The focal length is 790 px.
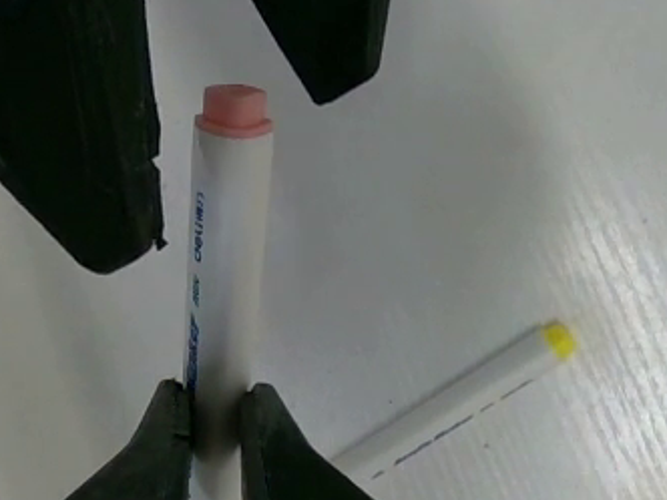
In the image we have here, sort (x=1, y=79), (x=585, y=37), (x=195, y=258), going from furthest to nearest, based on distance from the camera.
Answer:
(x=585, y=37) → (x=195, y=258) → (x=1, y=79)

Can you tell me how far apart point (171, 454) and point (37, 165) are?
4.2 centimetres

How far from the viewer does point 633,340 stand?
26.3 cm

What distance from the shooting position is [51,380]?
0.306 metres

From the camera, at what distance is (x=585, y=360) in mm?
266

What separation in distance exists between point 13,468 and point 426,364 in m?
0.176

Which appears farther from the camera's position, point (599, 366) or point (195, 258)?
point (599, 366)

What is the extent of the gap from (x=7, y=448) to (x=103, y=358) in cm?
6.2

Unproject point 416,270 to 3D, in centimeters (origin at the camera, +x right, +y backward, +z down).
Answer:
(2.8, -27.6, 0.7)

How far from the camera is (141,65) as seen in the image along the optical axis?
8.3cm

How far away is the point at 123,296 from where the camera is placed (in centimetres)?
29.9

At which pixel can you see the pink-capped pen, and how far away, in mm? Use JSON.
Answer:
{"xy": [215, 247], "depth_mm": 129}

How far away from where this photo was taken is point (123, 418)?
0.301 m

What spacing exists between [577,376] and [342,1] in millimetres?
178

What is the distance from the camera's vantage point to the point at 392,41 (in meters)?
0.275

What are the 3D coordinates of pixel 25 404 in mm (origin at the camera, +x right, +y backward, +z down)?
(-126, -309, 63)

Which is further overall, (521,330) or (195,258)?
(521,330)

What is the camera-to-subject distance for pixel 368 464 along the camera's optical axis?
11.05 inches
